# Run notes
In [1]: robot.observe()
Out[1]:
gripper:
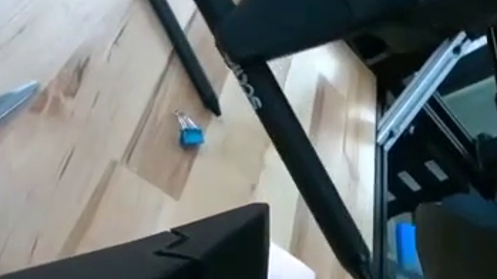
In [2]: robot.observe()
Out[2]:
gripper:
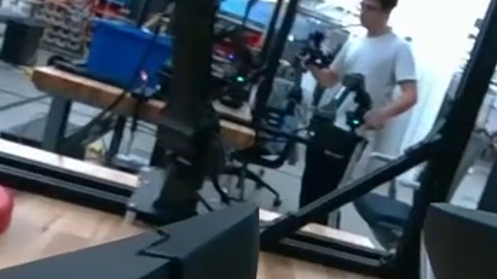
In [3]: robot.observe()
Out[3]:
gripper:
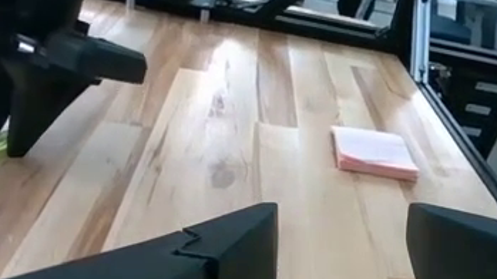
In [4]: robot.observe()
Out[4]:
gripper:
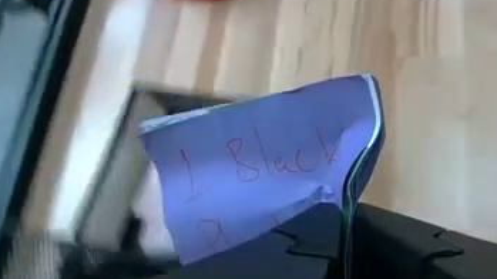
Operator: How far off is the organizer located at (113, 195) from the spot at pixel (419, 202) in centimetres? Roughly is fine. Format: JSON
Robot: {"estimate_cm": 21}
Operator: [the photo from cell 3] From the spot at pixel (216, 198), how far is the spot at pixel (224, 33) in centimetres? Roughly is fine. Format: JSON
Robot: {"estimate_cm": 39}
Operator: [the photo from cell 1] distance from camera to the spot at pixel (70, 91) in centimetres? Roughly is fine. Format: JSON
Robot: {"estimate_cm": 25}
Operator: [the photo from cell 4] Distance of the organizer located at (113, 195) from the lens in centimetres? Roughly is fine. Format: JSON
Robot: {"estimate_cm": 34}
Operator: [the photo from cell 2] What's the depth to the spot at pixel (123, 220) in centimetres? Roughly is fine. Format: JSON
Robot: {"estimate_cm": 64}
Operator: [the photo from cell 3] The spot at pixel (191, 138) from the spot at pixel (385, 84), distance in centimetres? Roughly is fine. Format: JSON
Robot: {"estimate_cm": 32}
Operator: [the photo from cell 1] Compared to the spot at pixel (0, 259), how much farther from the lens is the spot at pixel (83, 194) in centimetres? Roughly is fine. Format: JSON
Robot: {"estimate_cm": 3}
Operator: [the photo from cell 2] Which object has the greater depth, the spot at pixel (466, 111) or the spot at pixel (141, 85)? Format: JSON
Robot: {"estimate": "spot at pixel (141, 85)"}
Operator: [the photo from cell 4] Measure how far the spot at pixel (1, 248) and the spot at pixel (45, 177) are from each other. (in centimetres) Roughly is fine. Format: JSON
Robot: {"estimate_cm": 6}
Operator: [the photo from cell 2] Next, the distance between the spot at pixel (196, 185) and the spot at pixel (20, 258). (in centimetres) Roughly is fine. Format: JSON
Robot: {"estimate_cm": 24}
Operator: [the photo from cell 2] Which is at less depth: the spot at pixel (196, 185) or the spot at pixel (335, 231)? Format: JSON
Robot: {"estimate": "spot at pixel (196, 185)"}
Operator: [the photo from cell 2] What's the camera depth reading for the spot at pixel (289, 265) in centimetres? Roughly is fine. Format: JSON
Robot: {"estimate_cm": 64}
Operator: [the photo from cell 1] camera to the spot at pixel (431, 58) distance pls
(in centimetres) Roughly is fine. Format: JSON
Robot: {"estimate_cm": 48}
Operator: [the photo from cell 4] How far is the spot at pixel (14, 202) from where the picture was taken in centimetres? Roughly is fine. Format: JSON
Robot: {"estimate_cm": 38}
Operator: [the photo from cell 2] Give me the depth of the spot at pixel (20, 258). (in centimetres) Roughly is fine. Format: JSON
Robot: {"estimate_cm": 49}
